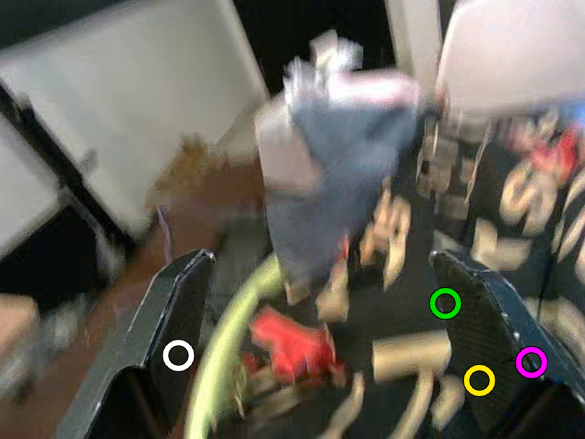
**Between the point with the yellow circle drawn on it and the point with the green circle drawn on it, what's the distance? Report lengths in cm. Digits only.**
2.5

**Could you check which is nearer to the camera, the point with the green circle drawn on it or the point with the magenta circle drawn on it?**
point with the magenta circle drawn on it

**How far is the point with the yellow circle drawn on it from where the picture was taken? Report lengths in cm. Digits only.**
8.2

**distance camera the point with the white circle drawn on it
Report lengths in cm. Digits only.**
8.2

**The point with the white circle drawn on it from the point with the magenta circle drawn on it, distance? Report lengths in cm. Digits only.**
7.1

